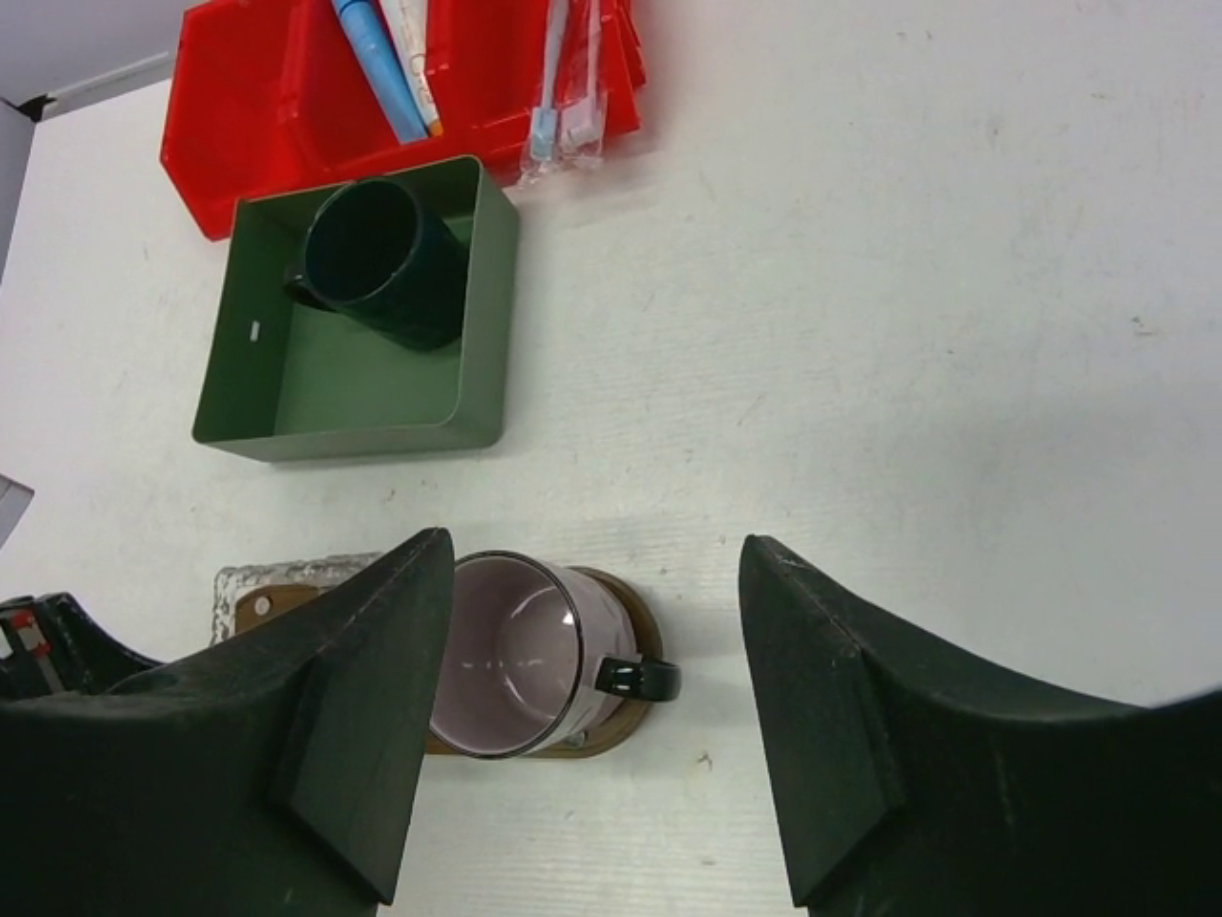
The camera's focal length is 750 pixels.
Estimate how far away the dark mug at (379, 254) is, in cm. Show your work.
Actual size ≈ 10.7 cm
Edges: (309, 224), (465, 291)
Size in pixels = √((465 − 309)² + (291 − 224)²) = 170 px
Distance from the camera = focal length × actual size / size in pixels = 750 × 10.7 / 170 = 47.2 cm
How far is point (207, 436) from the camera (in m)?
0.50
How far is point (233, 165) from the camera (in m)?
0.61
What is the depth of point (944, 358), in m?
0.41
